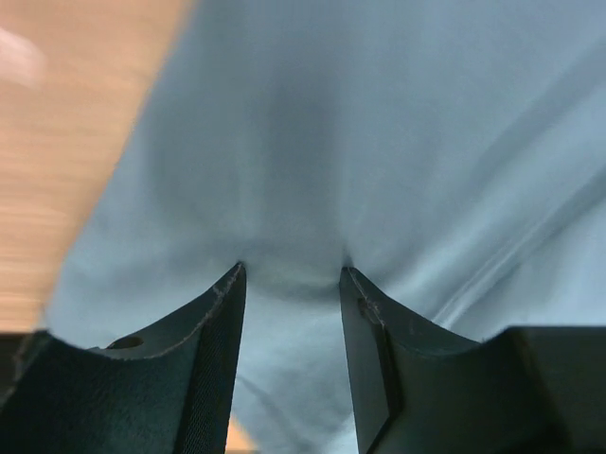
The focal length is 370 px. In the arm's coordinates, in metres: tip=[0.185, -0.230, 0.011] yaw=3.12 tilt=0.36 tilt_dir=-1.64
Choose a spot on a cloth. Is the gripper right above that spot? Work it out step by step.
Cloth: at (413, 142)
Spot straight below the gripper: (295, 265)
Offset right in the picture ≈ 0.041 m
Offset up in the picture ≈ 0.054 m
Picture right, in the arm's axes = (cos(yaw), sin(yaw)) = (cos(3.12), sin(3.12)) = (-1.000, 0.022)
Picture up, in the arm's axes = (-sin(yaw), cos(yaw)) = (-0.022, -1.000)
Move = offset right * picture right + offset up * picture up = 0.041 * (-1.000, 0.022) + 0.054 * (-0.022, -1.000) = (-0.042, -0.053) m
Goal = tip + move = (0.185, -0.230) + (-0.042, -0.053) = (0.143, -0.283) m
Distance to move = sqrt((-0.042)^2 + (-0.053)^2) = 0.068 m
Lined up (within 0.02 m)? 0.068 >= 0.02, so no
